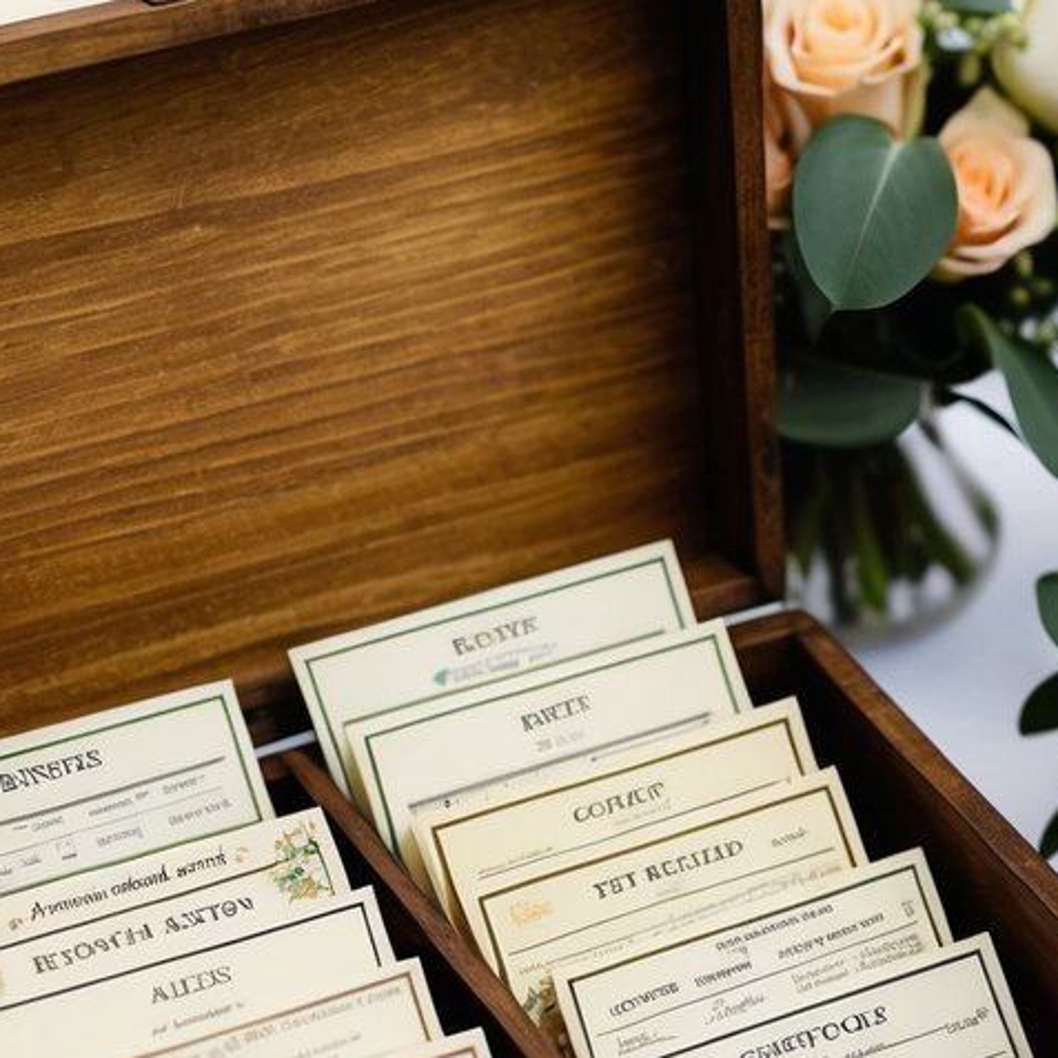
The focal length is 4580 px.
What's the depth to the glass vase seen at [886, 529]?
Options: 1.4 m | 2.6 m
1.4 m
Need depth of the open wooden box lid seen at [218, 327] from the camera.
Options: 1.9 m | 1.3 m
1.3 m
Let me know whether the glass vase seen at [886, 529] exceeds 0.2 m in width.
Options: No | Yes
No
